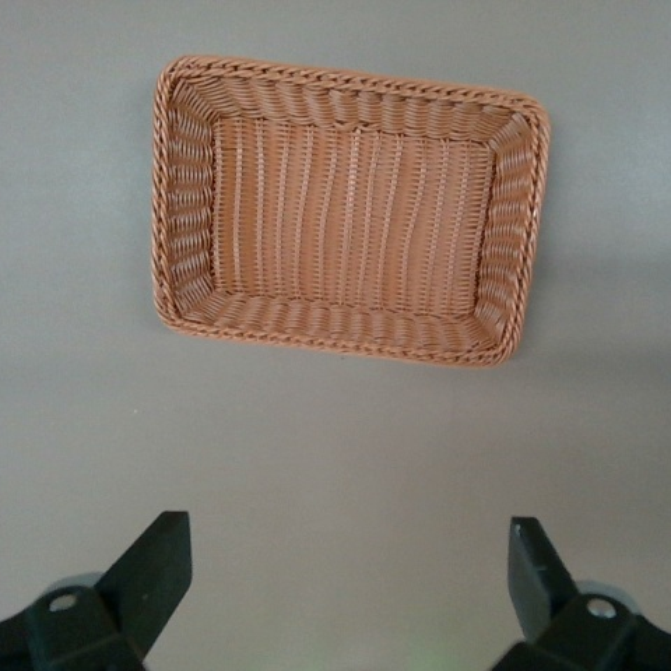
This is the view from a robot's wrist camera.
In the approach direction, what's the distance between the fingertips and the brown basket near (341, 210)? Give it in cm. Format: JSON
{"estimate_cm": 38.9}
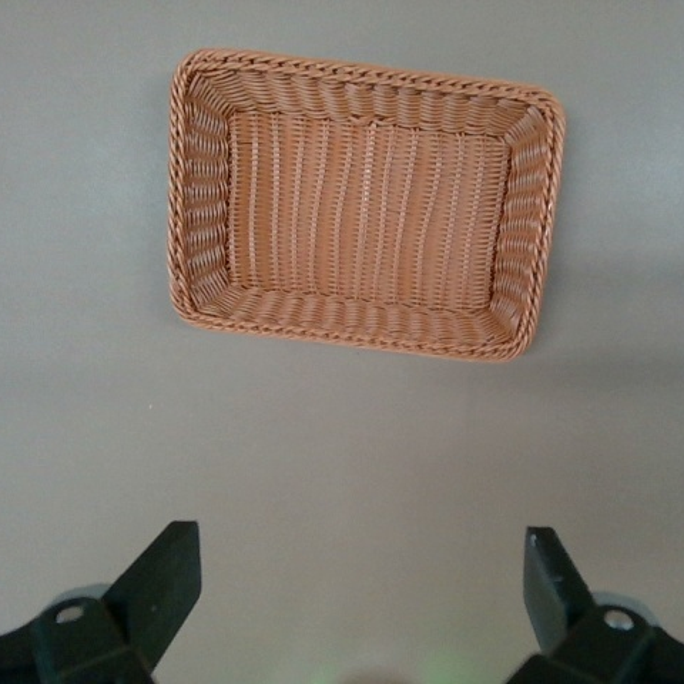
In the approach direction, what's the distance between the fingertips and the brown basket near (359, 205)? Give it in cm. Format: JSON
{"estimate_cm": 40.1}
